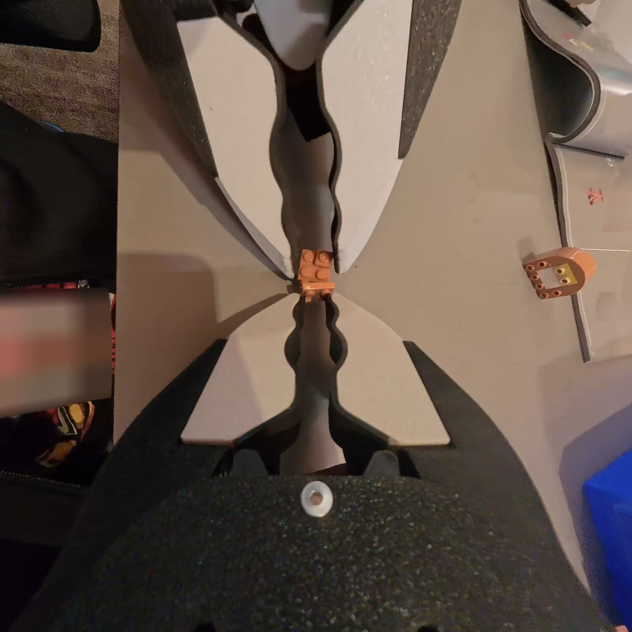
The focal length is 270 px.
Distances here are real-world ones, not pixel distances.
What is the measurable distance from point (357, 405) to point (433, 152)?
0.653ft

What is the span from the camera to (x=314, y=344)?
14.8 cm

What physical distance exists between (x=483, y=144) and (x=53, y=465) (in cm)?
41.2

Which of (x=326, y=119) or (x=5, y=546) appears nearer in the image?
(x=326, y=119)

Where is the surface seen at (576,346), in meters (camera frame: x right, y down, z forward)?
(0.211, 0.024, 0.215)

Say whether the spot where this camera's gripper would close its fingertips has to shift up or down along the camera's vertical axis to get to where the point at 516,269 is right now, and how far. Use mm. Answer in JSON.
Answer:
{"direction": "up", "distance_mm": 26}

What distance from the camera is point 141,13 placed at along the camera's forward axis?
0.244 ft

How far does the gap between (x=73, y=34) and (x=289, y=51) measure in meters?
0.266

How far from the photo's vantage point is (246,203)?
10.6 cm

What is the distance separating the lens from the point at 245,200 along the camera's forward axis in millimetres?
106

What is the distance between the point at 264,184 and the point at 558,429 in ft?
0.850

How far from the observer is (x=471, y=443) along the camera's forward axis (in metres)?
0.064

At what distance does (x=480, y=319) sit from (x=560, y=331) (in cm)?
8.2

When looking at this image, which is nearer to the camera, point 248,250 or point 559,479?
point 248,250

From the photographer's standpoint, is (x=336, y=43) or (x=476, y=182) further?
(x=476, y=182)

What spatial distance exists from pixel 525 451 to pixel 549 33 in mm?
350

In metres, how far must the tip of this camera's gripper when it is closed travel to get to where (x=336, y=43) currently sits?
0.097

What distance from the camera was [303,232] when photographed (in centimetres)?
15.3

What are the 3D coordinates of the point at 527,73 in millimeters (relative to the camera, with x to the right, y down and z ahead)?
(187, -215, 235)

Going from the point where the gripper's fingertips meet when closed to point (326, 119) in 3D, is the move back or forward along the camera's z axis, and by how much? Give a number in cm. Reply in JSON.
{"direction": "back", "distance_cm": 5.2}

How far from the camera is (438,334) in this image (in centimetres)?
17.4

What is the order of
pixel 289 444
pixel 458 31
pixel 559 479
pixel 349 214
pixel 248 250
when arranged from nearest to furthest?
pixel 289 444 → pixel 349 214 → pixel 248 250 → pixel 559 479 → pixel 458 31

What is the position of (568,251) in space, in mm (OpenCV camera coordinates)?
(176, -45, 185)

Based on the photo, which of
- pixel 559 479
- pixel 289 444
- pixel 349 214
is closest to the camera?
pixel 289 444

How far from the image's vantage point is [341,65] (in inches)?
3.20

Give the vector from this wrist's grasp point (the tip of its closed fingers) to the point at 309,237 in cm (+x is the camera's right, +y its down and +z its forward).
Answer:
(-0.3, -3.6, 1.0)

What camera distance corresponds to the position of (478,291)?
18.9 cm
